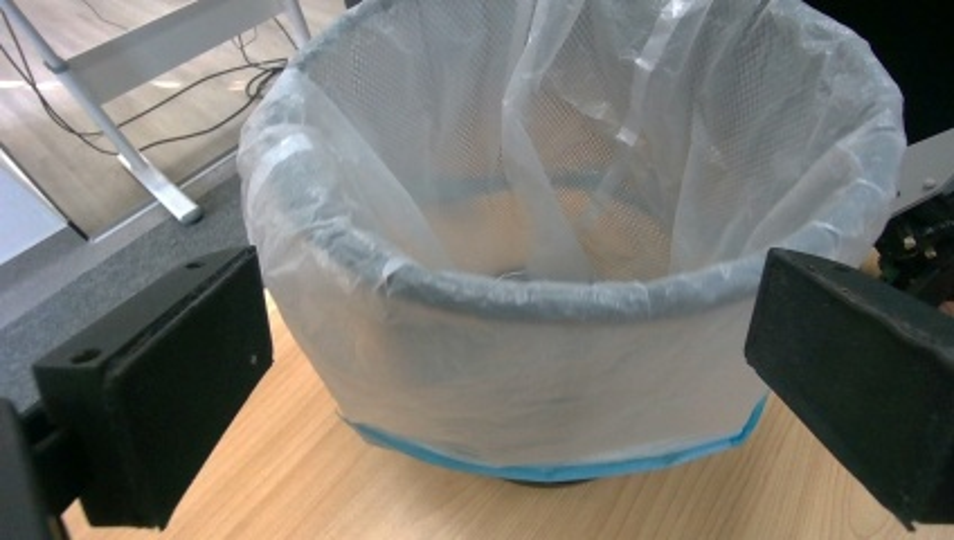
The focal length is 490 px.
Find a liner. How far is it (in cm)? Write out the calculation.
Position in the image: (529, 372)
Endpoints: (250, 240), (874, 240)
Apparent size = 874 − 250 = 624 px
Physical size ≈ 18.9 cm
Distance from the camera = focal length × physical size / apparent size = 490 × 18.9 / 624 = 14.8 cm
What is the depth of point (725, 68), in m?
0.239
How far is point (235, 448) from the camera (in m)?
0.391
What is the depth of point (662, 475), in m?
0.345
